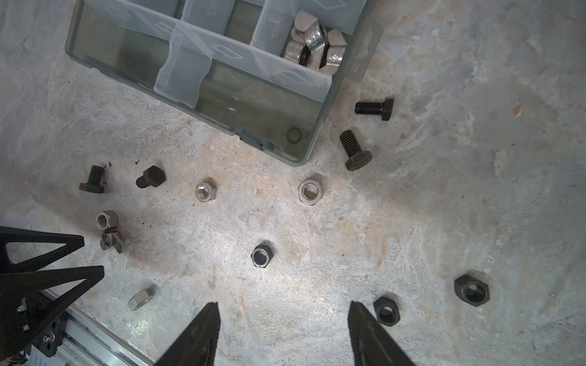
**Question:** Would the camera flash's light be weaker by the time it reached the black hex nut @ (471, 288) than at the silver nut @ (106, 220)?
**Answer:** No

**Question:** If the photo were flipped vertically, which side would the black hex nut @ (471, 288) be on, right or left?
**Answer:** Right

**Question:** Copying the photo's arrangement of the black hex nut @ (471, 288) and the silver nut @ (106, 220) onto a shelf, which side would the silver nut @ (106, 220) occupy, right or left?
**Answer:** Left

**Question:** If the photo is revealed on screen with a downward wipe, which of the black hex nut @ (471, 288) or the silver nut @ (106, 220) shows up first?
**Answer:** The silver nut

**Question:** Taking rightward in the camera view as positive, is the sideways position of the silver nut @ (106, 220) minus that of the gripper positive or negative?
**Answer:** Negative

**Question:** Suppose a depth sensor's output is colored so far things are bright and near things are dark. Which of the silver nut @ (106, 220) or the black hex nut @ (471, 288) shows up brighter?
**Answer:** The silver nut

